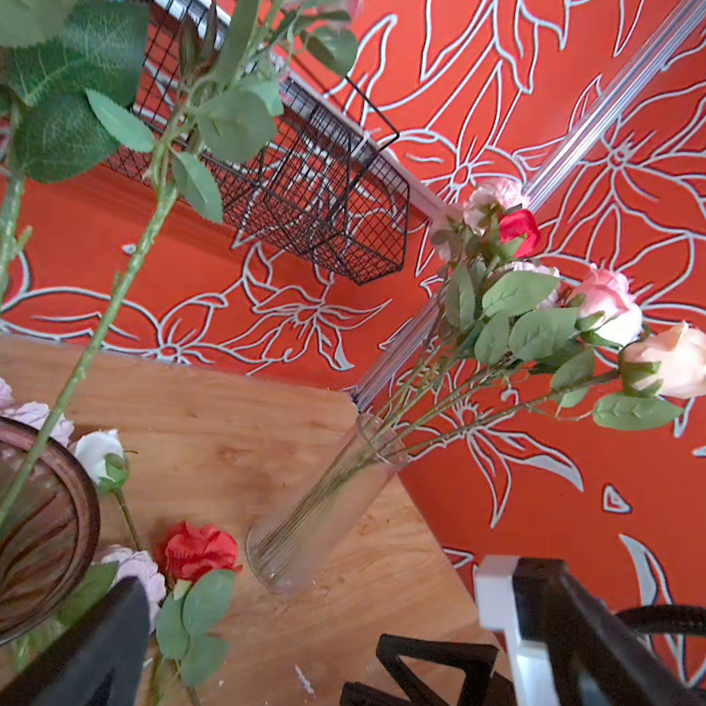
For someone opposite the camera, to bring the red rose at (x=199, y=548) closer to the vase at (x=321, y=506), should I say move it to your right or left?
Answer: left
If crop_x is updated from the vase at (x=321, y=506)'s center x to the red rose at (x=199, y=548)'s center x, does the crop move toward the left or right?
Answer: left
Scanning this photo from top to bottom, which do you reach first, the vase at (x=321, y=506) or the red bloom at (x=519, y=221)?
Answer: the red bloom
